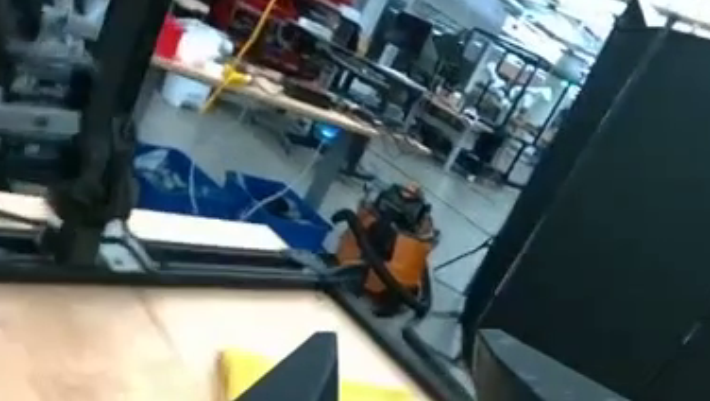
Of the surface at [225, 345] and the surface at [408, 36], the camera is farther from the surface at [408, 36].
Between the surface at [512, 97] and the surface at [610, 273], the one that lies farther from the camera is the surface at [512, 97].
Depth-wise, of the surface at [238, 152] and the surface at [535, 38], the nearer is the surface at [238, 152].
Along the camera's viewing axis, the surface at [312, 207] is 3.3 metres out.
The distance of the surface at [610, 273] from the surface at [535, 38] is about 3.4 metres.
